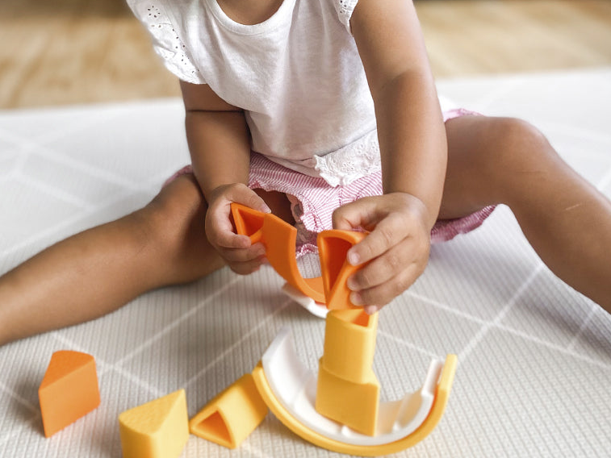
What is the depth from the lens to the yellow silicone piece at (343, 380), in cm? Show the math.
Edges: (361, 309), (351, 429)
Physical span parallel to the image plane ≈ 7.6 cm
Apparent span = √((361 − 351)² + (429 − 309)²) = 120 px
Focal length ≈ 770 px
Depth = focal length × physical span / apparent span = 770 × 7.6 / 120 = 48.8 cm
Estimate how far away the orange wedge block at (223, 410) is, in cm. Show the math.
Edges: (190, 432), (253, 380)
Physical span parallel to the image plane ≈ 5.4 cm
Apparent span = √((253 − 190)² + (432 − 380)²) = 82 px
Depth = focal length × physical span / apparent span = 770 × 5.4 / 82 = 50.7 cm
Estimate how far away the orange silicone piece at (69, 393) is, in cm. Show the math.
Edges: (57, 350), (57, 432)
Physical span parallel to the image plane ≈ 5.5 cm
Apparent span = 432 − 350 = 82 px
Depth = focal length × physical span / apparent span = 770 × 5.5 / 82 = 51.6 cm
